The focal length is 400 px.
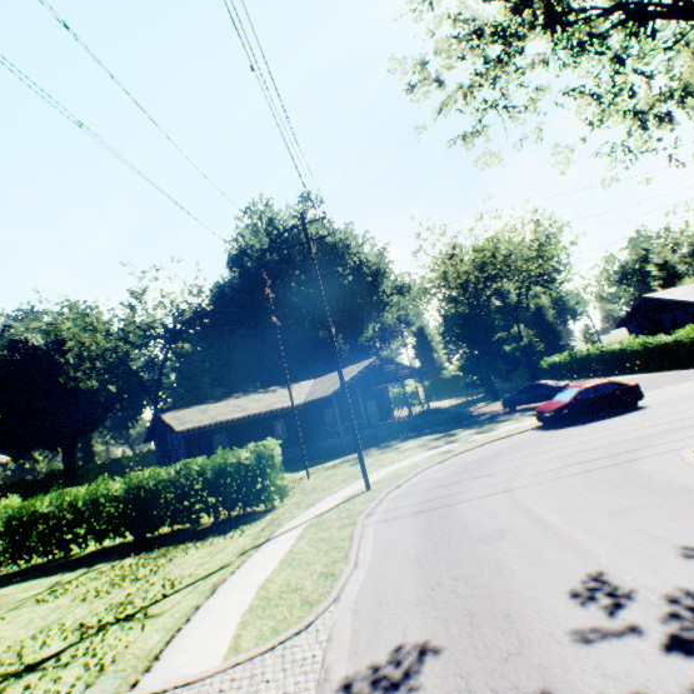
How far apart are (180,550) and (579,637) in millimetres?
12720

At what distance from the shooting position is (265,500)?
53.8 feet

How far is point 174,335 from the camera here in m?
46.6

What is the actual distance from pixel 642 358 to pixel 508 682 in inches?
1597

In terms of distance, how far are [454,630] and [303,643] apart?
2375 millimetres

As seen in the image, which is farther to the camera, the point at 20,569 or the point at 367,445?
the point at 367,445

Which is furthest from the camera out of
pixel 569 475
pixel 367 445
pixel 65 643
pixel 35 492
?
pixel 35 492

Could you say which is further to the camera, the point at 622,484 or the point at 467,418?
the point at 467,418

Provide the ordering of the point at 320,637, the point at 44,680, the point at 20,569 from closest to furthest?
the point at 320,637 < the point at 44,680 < the point at 20,569

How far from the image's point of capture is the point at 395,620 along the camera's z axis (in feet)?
21.5

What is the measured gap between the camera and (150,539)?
54.1 feet

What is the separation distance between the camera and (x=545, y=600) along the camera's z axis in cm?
615

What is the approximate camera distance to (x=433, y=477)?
15.8m

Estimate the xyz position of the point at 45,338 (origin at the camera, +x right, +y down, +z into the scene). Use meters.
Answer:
(-42.25, -1.28, 54.96)

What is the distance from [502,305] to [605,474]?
62464mm

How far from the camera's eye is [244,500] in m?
16.8

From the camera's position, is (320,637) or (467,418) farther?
(467,418)

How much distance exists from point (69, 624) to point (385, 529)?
798 cm

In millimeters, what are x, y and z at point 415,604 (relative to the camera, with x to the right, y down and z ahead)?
(1130, 4268, 6889)

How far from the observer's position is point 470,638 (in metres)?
5.70

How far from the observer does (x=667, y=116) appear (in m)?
12.4

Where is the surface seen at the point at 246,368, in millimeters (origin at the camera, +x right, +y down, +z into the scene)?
(-11560, 2380, 45856)

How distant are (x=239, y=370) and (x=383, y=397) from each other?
15.9 m
